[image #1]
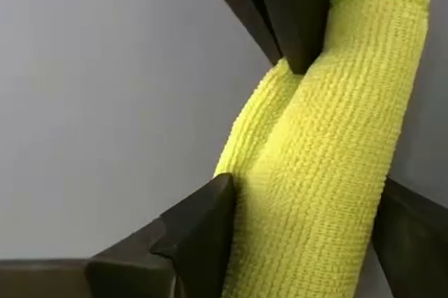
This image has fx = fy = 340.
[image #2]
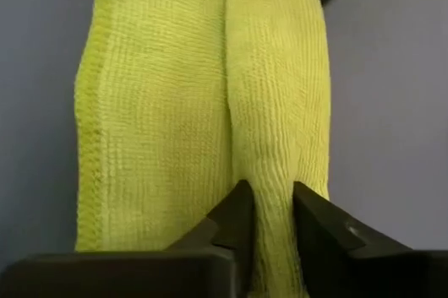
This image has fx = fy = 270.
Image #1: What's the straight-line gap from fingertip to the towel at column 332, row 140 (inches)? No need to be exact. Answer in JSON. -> {"estimate_in": 1}
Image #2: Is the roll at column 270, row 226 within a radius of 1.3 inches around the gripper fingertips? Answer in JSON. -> {"estimate": true}
